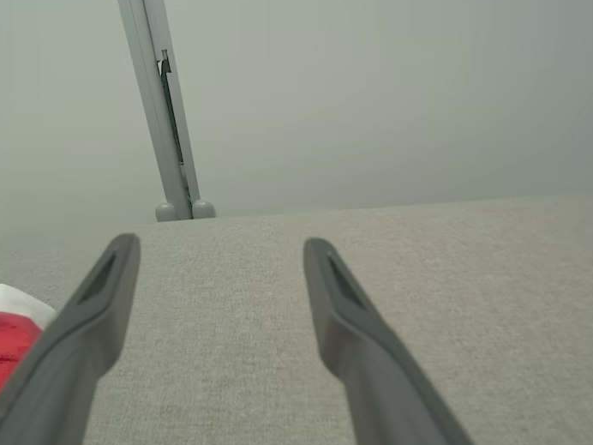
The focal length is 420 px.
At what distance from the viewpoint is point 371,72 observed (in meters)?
0.633

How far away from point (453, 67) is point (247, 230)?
416 mm

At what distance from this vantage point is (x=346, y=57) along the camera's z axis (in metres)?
0.621

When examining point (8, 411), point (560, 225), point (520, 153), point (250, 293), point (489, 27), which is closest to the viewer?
point (8, 411)

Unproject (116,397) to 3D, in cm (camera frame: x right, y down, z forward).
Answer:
(-10.2, 10.0, 22.4)

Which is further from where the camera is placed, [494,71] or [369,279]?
[494,71]

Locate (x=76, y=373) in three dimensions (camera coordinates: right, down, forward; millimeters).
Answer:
(-37, 26, 66)

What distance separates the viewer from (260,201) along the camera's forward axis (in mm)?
736

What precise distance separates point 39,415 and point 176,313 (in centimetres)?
23.5

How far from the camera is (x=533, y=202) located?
427mm

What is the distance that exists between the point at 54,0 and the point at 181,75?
0.214 meters

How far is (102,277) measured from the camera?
0.283 feet

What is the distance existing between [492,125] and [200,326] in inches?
22.56

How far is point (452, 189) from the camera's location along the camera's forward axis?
0.725 meters

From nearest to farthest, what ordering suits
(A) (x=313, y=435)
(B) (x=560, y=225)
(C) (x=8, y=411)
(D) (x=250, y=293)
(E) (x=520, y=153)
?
(C) (x=8, y=411)
(A) (x=313, y=435)
(D) (x=250, y=293)
(B) (x=560, y=225)
(E) (x=520, y=153)

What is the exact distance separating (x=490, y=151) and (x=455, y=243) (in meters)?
0.394

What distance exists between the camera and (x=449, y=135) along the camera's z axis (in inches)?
26.79

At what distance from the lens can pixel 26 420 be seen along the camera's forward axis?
0.055 m

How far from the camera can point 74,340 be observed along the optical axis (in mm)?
70

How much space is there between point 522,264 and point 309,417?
20.5 cm

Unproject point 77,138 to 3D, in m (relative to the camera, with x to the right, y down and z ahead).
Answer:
(-0.374, -0.145, 0.670)

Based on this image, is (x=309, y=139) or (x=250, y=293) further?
(x=309, y=139)

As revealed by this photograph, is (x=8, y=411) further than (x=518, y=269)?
No
